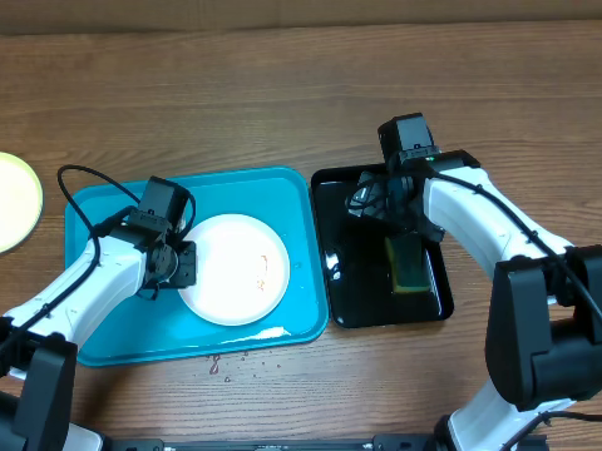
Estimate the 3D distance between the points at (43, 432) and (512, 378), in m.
0.39
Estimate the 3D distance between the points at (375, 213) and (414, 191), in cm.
16.8
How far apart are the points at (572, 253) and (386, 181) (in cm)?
37.7
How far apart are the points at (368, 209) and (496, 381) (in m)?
0.36
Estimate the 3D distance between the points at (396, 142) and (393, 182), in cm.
7.5
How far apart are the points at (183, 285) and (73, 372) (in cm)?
35.2
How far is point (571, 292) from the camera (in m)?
0.51
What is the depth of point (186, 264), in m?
0.81
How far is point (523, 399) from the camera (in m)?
0.47
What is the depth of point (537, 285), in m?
0.46
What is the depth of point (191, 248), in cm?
81.3
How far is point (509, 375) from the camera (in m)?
0.49
